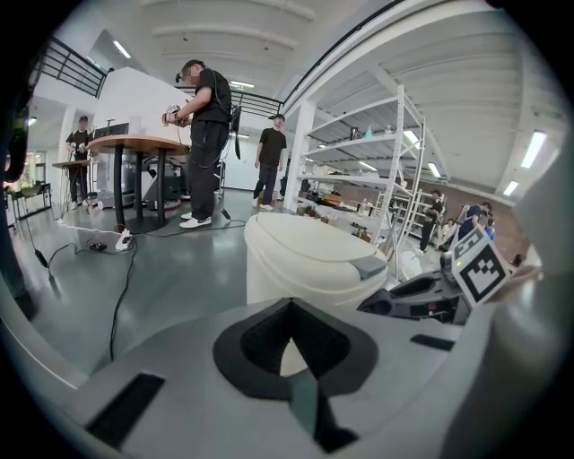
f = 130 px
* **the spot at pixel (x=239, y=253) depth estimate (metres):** 0.930
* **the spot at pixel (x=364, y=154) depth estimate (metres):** 1.610
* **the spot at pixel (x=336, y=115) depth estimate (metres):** 2.763
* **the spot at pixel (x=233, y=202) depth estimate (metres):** 2.736
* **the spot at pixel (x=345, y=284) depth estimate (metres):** 0.134
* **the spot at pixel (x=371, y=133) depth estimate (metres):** 1.157
